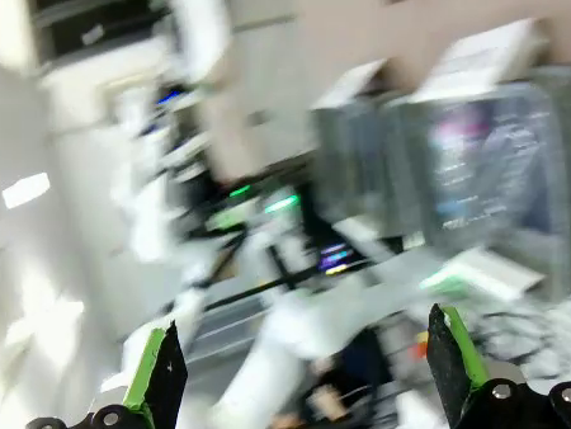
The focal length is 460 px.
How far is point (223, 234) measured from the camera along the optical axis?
0.844 meters

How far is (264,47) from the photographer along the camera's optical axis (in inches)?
116.37

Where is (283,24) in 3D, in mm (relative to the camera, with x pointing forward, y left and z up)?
(2947, 13, 1279)

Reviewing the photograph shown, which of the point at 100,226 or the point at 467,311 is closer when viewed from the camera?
the point at 467,311

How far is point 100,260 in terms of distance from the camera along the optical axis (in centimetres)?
531.5

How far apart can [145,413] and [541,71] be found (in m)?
0.444

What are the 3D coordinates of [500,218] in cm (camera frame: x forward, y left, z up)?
(53.9, -27.0, -0.5)

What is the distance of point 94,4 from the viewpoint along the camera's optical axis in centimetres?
482.4

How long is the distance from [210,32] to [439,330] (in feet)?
6.713

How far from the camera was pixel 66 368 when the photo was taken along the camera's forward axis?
3366 mm

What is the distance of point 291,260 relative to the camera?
7.002 feet

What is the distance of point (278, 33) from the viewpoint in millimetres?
2952

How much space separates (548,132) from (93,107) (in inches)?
215.52

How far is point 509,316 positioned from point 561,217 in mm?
536

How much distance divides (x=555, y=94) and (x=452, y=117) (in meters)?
0.185

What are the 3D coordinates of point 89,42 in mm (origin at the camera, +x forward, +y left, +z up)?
(4907, 2325, 2047)

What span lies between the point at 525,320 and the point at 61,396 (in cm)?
338.3

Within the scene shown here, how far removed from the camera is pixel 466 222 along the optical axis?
0.590 metres

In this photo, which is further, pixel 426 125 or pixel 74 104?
pixel 74 104

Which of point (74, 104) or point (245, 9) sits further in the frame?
point (74, 104)

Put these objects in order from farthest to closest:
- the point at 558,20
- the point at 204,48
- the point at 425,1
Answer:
the point at 204,48 → the point at 425,1 → the point at 558,20

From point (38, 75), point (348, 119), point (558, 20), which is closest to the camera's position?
point (558, 20)

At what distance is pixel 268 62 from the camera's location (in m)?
2.968
